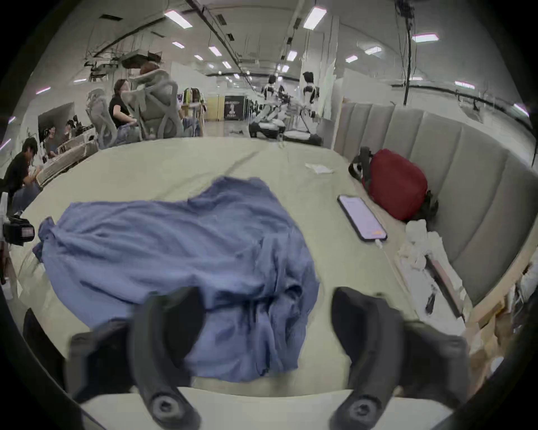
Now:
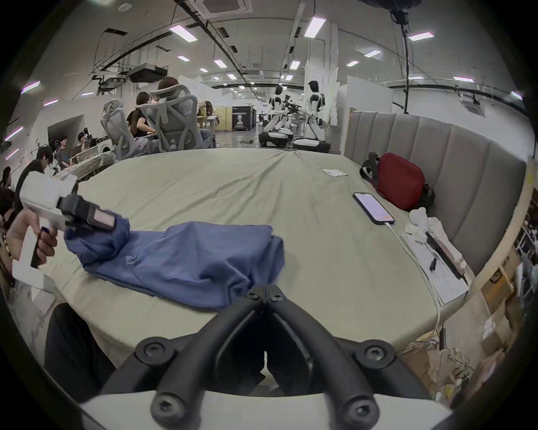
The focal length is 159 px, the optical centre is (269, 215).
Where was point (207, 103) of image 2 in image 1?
[194, 90]
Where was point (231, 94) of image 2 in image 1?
[225, 83]
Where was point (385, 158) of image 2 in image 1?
[380, 155]
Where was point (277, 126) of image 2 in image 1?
[269, 116]
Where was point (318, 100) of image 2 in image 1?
[312, 91]
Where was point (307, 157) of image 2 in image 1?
[290, 149]
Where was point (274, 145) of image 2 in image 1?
[264, 136]
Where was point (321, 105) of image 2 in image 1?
[314, 96]
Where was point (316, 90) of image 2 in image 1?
[310, 81]
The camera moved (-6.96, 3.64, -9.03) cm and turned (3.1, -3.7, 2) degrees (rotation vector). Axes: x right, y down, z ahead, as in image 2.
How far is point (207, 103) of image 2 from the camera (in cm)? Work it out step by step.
In image 1: (194, 90)
Lens distortion: too large to triangulate
Depth by eye ≈ 173.0 cm
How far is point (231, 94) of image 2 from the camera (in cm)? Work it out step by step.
In image 1: (225, 83)
Lens distortion: too large to triangulate
Depth by eye ≈ 559.1 cm
